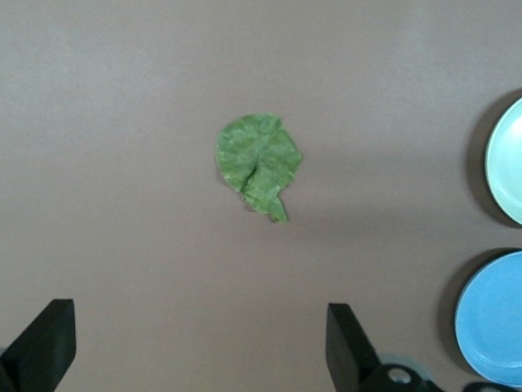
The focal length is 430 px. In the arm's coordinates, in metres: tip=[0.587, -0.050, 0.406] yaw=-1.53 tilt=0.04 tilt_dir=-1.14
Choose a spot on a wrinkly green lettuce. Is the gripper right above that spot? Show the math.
Wrinkly green lettuce: at (257, 157)
Spot straight below the gripper: (210, 187)
Error right in the image ~ 0.064 m
Error up in the image ~ 0.038 m
Image right, in the arm's axes = (cos(yaw), sin(yaw)) = (cos(-1.53), sin(-1.53)) = (0.041, -0.999)
Image up, in the arm's axes = (-sin(yaw), cos(yaw)) = (0.999, 0.041)
Move = error right * image right + error up * image up = 0.064 * (0.041, -0.999) + 0.038 * (0.999, 0.041) = (0.041, -0.062) m
Goal = tip + move = (0.587, -0.050) + (0.041, -0.062) = (0.628, -0.112) m
Length of the move = sqrt(0.041**2 + (-0.062)**2) = 0.074 m
Lined up (within 0.02 m)? 0.074 >= 0.02, so no
